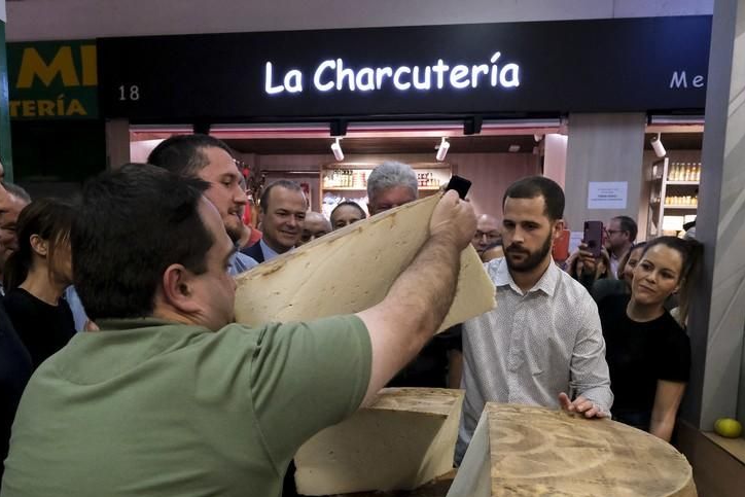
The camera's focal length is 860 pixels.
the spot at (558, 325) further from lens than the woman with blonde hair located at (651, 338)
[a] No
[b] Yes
[a] No
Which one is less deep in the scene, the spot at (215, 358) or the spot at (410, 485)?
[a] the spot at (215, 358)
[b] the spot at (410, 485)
[a] the spot at (215, 358)
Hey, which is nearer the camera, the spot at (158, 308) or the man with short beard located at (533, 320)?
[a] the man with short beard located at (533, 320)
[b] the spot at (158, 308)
[b] the spot at (158, 308)
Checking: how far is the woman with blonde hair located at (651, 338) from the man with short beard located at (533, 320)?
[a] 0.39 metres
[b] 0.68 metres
[b] 0.68 metres
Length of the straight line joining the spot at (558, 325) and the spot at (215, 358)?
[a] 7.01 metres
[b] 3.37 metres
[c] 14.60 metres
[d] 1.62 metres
[d] 1.62 metres
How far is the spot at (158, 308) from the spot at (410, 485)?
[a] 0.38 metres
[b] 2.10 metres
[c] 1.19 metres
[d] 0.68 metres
[c] 1.19 metres
